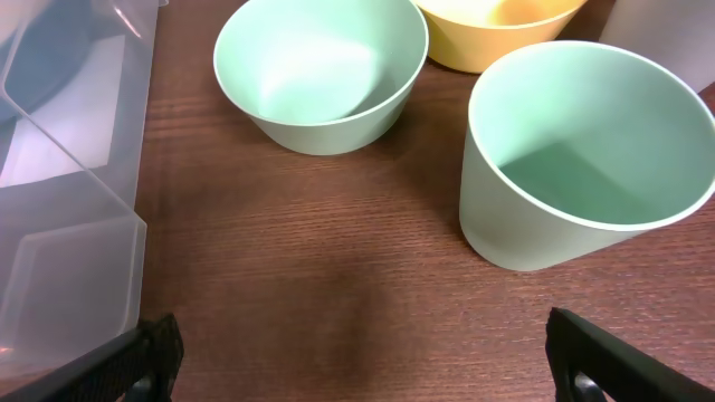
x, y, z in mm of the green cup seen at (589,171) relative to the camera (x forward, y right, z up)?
(166, 109, 13)
